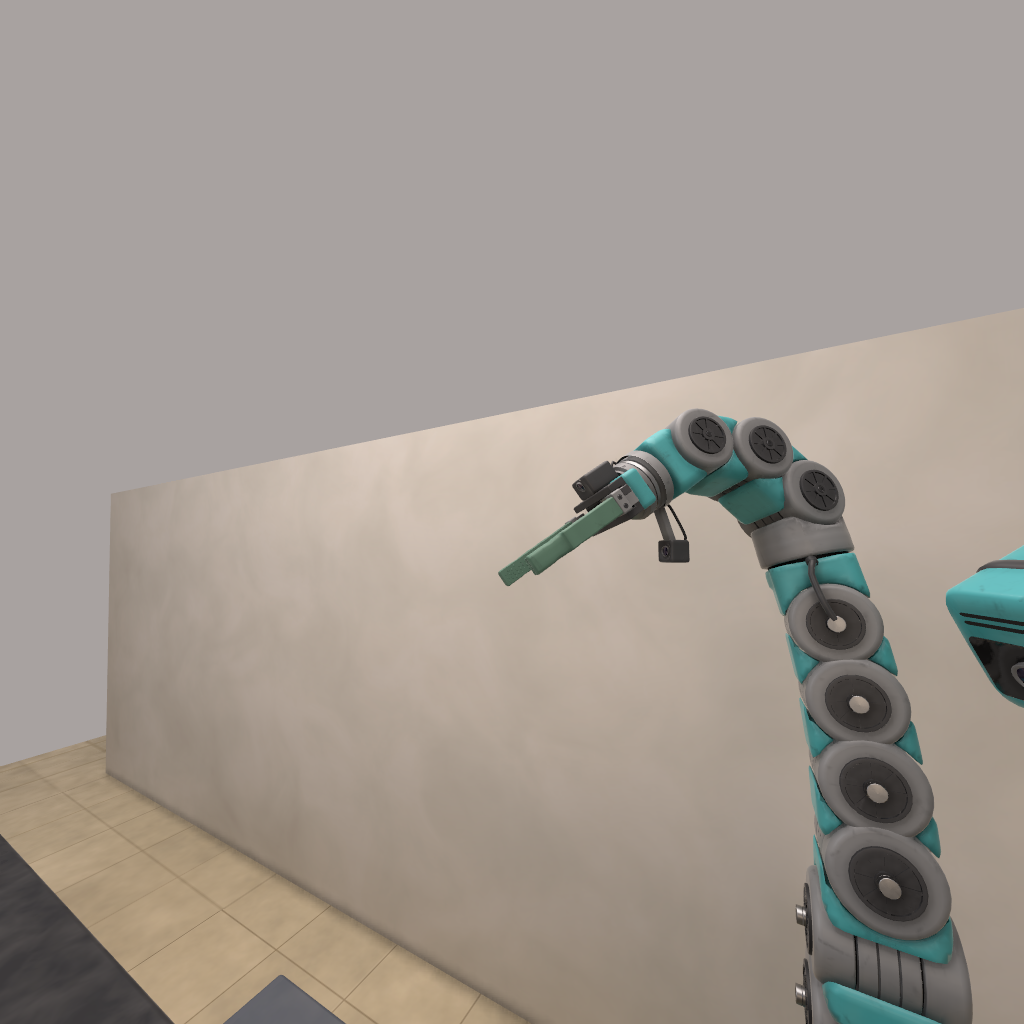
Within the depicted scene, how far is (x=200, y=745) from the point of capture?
6.873 feet

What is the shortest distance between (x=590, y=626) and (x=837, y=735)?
0.72 m

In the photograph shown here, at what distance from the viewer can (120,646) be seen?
258.3cm

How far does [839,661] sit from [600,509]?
280 mm

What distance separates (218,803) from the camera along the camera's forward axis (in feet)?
6.56

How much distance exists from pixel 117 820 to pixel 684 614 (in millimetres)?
2779

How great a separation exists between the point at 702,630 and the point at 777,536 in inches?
22.77

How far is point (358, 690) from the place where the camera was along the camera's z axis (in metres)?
1.57

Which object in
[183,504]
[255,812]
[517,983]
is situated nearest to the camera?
[517,983]

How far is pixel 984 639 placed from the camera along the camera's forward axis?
343mm

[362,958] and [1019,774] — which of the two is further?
[362,958]

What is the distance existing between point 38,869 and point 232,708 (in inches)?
36.15

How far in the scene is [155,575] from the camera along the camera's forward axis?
7.836 feet

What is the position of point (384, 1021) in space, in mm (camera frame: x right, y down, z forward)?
(-333, 1333, 1206)

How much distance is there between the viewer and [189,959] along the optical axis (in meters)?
1.41

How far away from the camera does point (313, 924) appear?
152.4 centimetres

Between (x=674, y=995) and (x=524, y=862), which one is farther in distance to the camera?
(x=524, y=862)

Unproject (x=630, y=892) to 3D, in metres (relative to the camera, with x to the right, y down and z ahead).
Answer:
(0.275, 0.882, 1.069)

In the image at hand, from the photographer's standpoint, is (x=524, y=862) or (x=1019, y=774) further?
(x=524, y=862)

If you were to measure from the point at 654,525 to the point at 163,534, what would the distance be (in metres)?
2.48

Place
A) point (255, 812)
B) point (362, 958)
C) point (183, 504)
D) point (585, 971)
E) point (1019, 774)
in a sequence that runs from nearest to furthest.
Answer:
point (1019, 774) < point (585, 971) < point (362, 958) < point (255, 812) < point (183, 504)

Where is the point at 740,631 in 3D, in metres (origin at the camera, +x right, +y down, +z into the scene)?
(0.480, 0.251, 0.969)

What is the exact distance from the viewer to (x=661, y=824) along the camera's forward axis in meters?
1.04
